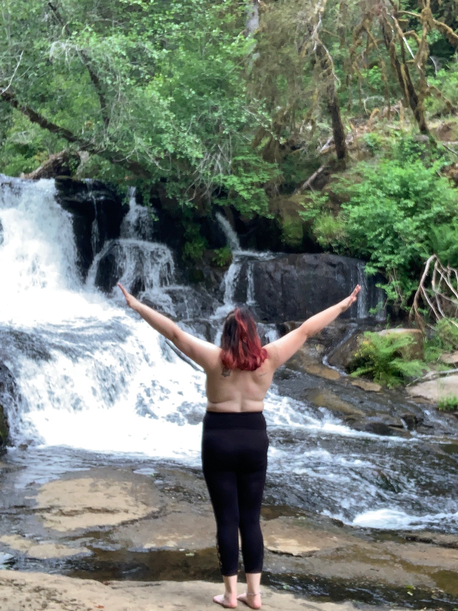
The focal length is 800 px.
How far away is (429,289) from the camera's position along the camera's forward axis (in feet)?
51.3

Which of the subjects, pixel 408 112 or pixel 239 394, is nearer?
pixel 239 394

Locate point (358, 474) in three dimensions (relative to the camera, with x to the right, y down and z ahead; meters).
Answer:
(1.41, 1.84, 8.68)

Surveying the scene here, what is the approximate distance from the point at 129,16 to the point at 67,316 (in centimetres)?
697

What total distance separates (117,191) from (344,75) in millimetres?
6034

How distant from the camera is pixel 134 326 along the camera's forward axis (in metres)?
13.6

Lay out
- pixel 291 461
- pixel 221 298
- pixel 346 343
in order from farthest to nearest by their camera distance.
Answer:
pixel 221 298, pixel 346 343, pixel 291 461

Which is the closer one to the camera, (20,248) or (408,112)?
(20,248)

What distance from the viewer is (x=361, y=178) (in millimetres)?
18252

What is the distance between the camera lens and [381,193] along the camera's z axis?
16403mm

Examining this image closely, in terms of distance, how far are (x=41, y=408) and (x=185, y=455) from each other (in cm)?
229

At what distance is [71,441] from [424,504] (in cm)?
449

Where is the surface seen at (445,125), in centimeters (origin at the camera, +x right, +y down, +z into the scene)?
(545, -453, 1992)

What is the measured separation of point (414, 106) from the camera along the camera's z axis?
1801 centimetres

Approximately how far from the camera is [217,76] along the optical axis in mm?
16810

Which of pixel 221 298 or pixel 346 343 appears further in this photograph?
pixel 221 298

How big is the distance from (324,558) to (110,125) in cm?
1155

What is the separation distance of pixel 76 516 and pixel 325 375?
7.27 m

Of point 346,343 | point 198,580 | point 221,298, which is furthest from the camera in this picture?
point 221,298

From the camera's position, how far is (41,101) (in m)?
17.1

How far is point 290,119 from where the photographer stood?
18.0 m

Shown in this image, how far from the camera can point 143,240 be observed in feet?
60.5

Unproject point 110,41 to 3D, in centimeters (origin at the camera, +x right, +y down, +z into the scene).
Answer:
(-222, -493, 1500)
